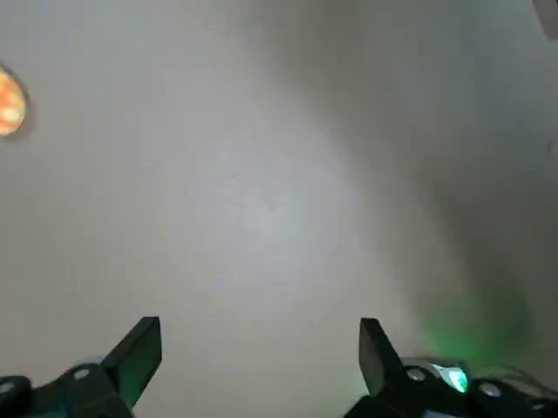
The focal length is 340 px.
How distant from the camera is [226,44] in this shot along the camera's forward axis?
18.47 inches

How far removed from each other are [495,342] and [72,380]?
2.437ft

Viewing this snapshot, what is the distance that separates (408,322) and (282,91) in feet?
1.52

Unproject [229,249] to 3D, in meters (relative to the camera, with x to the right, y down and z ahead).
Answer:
(-0.085, 0.060, 0.570)

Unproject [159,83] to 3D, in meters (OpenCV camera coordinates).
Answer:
(-0.173, -0.188, 0.484)

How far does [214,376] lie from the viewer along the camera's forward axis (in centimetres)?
65.8

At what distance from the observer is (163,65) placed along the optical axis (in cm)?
47.7

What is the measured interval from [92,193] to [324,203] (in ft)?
1.22

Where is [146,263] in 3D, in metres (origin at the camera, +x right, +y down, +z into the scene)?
(-0.230, 0.085, 0.577)

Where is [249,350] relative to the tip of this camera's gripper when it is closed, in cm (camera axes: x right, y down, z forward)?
(-5.0, 20.8, 48.2)

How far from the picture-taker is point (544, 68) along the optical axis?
48.2 centimetres

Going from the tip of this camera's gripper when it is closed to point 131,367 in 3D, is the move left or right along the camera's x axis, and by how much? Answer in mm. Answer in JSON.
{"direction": "left", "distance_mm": 42}

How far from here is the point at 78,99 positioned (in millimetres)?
491

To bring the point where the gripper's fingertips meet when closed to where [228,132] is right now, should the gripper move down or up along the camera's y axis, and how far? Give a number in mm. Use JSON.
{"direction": "up", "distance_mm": 172}

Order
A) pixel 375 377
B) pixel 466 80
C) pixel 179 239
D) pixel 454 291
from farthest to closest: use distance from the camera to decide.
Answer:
pixel 454 291 → pixel 179 239 → pixel 466 80 → pixel 375 377

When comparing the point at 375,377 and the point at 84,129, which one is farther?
the point at 84,129

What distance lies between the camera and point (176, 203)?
21.37 inches

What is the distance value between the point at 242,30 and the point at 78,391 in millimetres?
480

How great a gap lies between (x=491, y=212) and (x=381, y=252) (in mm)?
189

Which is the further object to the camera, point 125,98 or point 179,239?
point 179,239

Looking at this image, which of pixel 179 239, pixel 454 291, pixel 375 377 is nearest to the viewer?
pixel 375 377

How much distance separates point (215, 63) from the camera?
0.48 meters

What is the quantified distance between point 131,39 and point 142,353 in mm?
478

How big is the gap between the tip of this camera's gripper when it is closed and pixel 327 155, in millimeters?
398

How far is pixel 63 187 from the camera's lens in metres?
0.53

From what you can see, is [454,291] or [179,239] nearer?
[179,239]

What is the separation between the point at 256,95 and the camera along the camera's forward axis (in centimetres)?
49.1
